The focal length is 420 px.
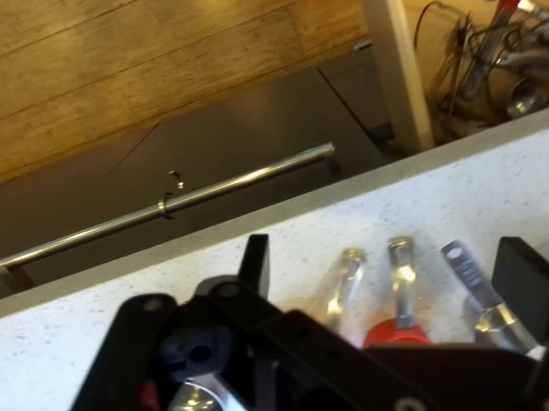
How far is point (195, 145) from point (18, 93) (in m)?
0.824

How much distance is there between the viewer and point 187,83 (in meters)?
1.203

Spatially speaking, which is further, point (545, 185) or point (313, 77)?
point (313, 77)

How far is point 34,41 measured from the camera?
45.58 inches

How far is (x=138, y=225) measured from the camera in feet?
1.355

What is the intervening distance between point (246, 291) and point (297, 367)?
3.7 cm

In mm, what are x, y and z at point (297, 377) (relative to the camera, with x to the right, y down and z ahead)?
(5, 34, 84)

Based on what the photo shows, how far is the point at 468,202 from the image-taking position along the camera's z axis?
307mm

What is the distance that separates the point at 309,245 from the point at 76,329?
0.201 meters

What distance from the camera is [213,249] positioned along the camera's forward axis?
0.322 meters

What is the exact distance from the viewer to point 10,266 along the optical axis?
0.413 meters

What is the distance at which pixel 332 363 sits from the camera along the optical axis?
8.1cm

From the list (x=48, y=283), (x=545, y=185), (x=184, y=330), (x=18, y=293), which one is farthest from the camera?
(x=18, y=293)

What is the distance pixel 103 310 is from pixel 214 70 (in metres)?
0.962

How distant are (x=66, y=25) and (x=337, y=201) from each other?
3.671 ft

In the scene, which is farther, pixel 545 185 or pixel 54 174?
pixel 54 174

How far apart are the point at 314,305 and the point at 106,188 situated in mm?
428

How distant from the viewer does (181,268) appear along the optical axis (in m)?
0.328

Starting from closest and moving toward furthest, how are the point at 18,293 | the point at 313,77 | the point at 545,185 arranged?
the point at 545,185, the point at 18,293, the point at 313,77

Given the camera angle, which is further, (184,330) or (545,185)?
(545,185)

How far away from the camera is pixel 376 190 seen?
0.304m

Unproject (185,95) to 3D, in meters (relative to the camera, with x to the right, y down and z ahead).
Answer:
(-0.253, -0.316, 1.218)

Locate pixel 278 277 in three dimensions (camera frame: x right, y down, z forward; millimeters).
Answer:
(4, 58, 334)
